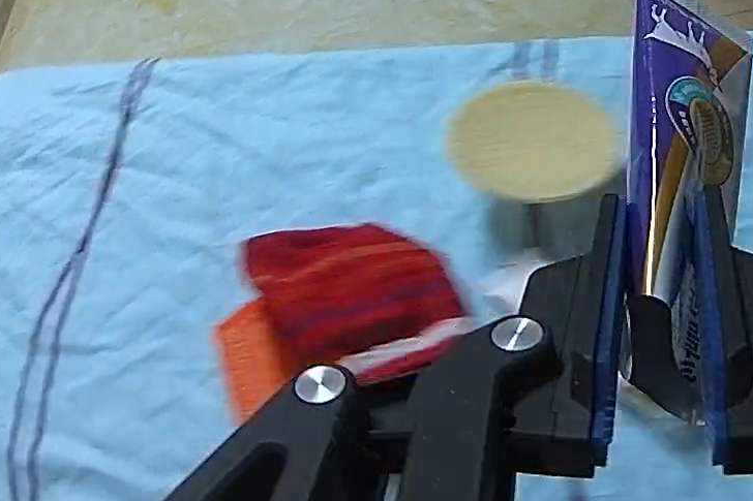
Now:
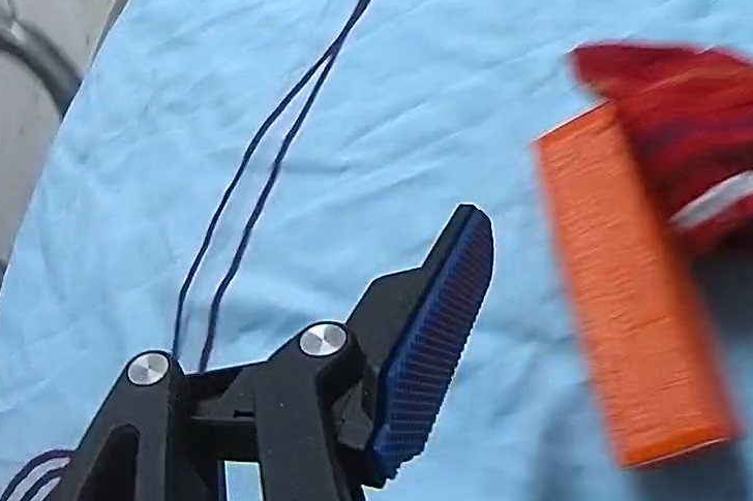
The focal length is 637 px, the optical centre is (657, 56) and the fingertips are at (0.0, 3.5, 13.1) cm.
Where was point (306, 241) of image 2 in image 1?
[83, 409]
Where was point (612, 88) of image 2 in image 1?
[264, 282]
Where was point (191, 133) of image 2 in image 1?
out of view
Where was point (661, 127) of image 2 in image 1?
[298, 316]
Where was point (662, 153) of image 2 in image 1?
[297, 340]
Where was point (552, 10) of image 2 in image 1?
[244, 195]
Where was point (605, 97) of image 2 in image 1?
[260, 290]
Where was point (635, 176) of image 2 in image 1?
[278, 361]
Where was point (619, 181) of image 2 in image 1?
[270, 363]
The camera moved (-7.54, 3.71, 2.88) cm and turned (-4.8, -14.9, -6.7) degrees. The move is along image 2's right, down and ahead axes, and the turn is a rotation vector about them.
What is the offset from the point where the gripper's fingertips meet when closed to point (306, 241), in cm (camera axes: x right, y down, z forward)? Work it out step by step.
Match in image 1: (83, 409)
Lens distortion: too large to triangulate
Depth ≈ 15.7 cm
Right of the camera ≈ -10.1 cm
Down from the camera ≈ 5.3 cm
From the fingertips = (right, down, depth) - fingertips = (-10.1, 5.3, 15.7) - (0.0, 3.5, 13.1) = (-10.1, 1.8, 2.6) cm
Is that point where the fingertips would close? no
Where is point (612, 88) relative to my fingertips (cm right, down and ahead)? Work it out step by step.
Match in image 1: (264, 282)
Lens distortion: too large to triangulate
Depth ≈ 18.0 cm
Right of the camera = (x - centre x) · depth / focal length = (612 - 657) · 18.0 / 637 = -1.3 cm
Down from the camera = (y - centre y) · depth / focal length = (88 - 56) · 18.0 / 637 = 0.9 cm
From the fingertips = (right, down, depth) - fingertips = (-1.3, 0.9, 18.0) - (0.0, 3.5, 13.1) = (-1.3, -2.6, 4.9) cm
Is that point where the fingertips would close? no
